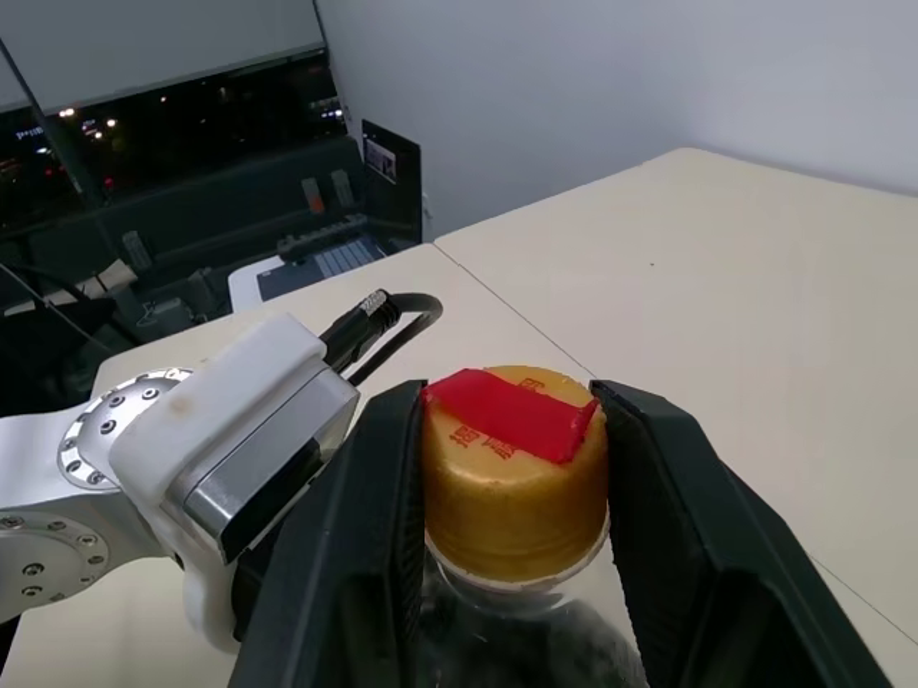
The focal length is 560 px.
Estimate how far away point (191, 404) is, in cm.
10.8
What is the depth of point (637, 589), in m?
0.08
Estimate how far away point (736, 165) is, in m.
0.70
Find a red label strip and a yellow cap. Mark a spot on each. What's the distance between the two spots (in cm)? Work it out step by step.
Red label strip: at (521, 416), depth ≈ 8.5 cm
Yellow cap: at (514, 516), depth ≈ 7.7 cm
Offset across the image ≈ 1.3 cm
Depth offset = 8.5 - 7.7 = 0.8 cm
Distance = sqrt(offset across the image^2 + depth offset^2) = sqrt(1.3^2 + 0.8^2) = 1.5 cm
